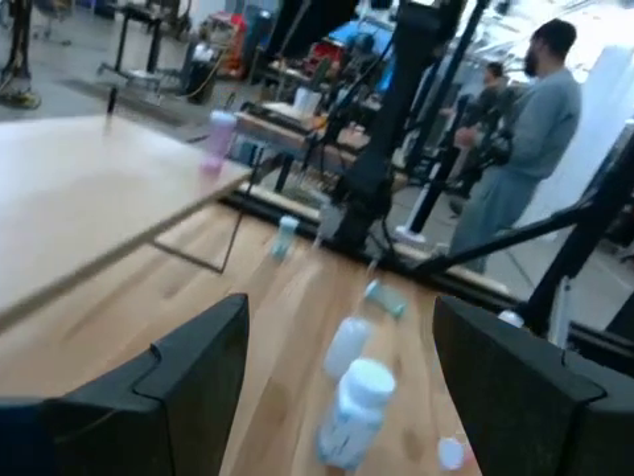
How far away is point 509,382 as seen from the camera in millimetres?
74

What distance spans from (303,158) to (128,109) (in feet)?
9.318

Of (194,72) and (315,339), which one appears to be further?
(194,72)

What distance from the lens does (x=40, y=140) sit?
36.9cm

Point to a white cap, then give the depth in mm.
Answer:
(223, 119), 441 mm

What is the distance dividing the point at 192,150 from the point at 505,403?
0.468 m

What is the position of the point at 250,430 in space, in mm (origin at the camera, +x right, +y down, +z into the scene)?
(-56, 162, 357)

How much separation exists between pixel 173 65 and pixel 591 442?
5291mm

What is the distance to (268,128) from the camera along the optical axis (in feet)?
5.856

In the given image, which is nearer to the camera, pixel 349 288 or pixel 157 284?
pixel 157 284

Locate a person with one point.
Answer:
[534,119]

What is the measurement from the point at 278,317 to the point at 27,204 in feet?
1.025

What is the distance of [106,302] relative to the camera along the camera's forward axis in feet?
1.435

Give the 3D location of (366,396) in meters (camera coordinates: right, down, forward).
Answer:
(0.038, 0.122, 0.330)

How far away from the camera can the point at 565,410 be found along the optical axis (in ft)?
0.200

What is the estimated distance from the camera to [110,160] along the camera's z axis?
1.251ft

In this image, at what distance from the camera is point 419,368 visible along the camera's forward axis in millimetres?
531

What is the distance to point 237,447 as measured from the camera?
338mm

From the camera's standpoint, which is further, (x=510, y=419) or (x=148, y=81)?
(x=148, y=81)
